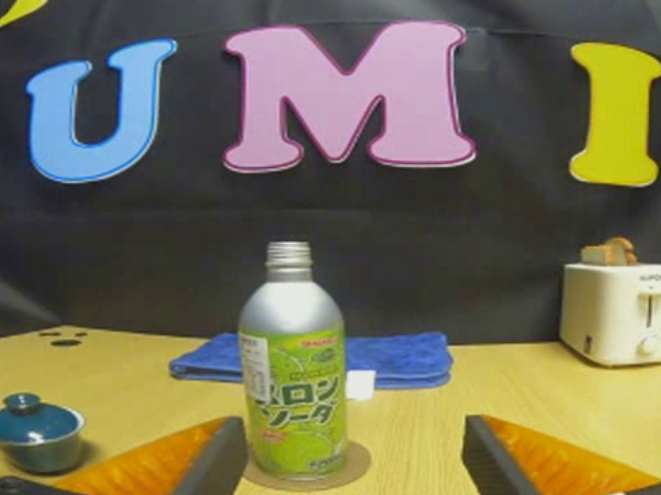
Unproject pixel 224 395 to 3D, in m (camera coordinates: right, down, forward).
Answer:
(-0.123, 0.189, 0.453)

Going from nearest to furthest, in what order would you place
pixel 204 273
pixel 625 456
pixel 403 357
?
pixel 625 456 < pixel 403 357 < pixel 204 273

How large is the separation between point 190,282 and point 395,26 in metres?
0.556

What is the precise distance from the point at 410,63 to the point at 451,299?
1.330 ft

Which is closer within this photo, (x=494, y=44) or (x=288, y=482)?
(x=288, y=482)

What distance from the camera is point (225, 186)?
634 millimetres

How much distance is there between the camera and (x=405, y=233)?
0.616 metres

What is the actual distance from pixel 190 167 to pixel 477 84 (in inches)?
17.84

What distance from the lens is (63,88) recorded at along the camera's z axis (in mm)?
603

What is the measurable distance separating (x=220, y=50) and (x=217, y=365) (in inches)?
20.89

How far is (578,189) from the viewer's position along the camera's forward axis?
56.1 cm

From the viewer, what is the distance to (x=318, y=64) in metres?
0.587

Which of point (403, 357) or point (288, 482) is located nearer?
point (288, 482)

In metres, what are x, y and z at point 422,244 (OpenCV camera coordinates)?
(0.134, -0.005, 0.615)

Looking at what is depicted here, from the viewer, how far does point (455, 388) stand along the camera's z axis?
44.8 centimetres

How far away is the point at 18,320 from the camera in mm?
674

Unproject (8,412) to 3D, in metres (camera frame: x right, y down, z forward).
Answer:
(-0.232, 0.128, 0.220)

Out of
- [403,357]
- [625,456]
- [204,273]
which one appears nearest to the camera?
[625,456]

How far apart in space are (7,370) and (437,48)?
32.49 inches

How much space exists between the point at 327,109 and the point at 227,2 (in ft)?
0.947

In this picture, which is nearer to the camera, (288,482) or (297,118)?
(288,482)

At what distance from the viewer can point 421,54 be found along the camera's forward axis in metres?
0.566

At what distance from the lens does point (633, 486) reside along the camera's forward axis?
0.252ft
